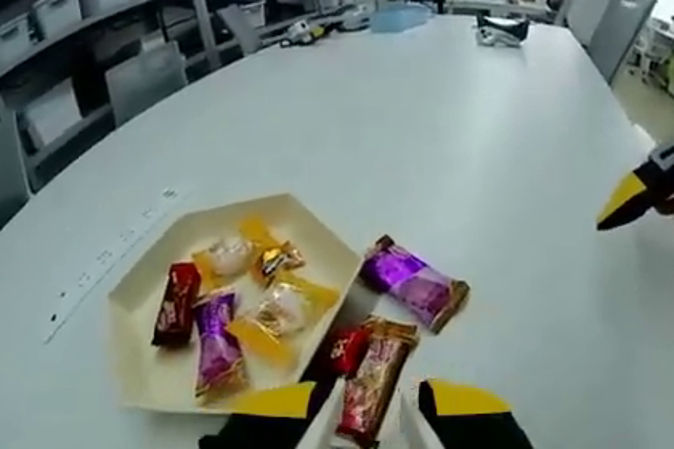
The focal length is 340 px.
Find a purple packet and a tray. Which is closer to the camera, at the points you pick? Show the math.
Purple packet: pixel (393, 270), depth ≈ 24.0 cm
Tray: pixel (154, 377), depth ≈ 20.0 cm
Compare the depths: 20.0 < 24.0
Answer: tray
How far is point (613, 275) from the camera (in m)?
0.226
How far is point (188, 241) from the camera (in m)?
0.296
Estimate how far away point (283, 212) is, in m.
0.298
